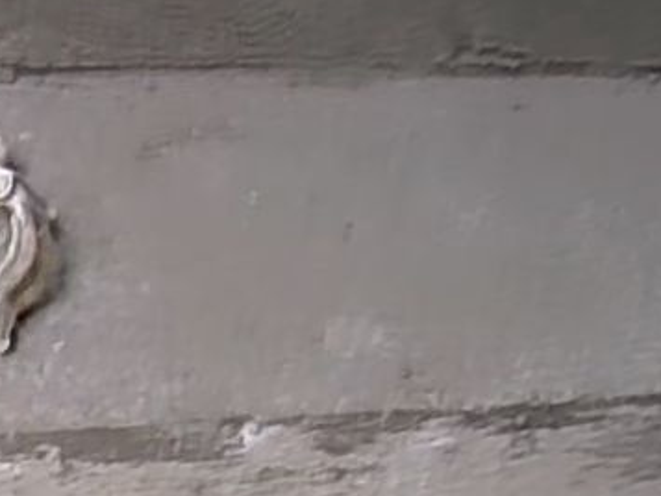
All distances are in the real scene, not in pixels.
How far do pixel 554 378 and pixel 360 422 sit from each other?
0.361ft

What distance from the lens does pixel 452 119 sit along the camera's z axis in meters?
0.776

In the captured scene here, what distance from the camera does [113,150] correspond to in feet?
2.380

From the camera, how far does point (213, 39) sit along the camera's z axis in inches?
29.69

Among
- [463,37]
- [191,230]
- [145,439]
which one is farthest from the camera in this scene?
[463,37]

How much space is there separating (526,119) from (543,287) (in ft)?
0.432

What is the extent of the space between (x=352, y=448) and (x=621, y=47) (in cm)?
32.9

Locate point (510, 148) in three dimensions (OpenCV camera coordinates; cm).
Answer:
(11.2, -6.2, 76.8)

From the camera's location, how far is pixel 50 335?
0.652 metres

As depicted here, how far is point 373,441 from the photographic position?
659 mm

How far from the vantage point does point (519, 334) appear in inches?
26.88

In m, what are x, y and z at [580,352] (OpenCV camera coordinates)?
(0.138, 0.058, 0.678)

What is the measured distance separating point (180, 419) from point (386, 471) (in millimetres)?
122

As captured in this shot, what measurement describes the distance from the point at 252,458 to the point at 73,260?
151 millimetres

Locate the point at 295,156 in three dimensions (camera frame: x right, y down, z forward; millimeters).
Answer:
(-21, -55, 739)

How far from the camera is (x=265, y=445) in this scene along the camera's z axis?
651mm

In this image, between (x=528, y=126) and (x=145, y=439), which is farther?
(x=528, y=126)

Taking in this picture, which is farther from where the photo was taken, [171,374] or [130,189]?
[130,189]

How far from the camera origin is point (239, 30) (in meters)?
0.754

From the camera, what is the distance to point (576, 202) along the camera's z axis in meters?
0.742

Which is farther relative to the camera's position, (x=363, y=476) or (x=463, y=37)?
(x=463, y=37)

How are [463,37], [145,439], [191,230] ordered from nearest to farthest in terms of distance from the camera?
[145,439]
[191,230]
[463,37]

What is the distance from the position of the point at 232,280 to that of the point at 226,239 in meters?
0.028
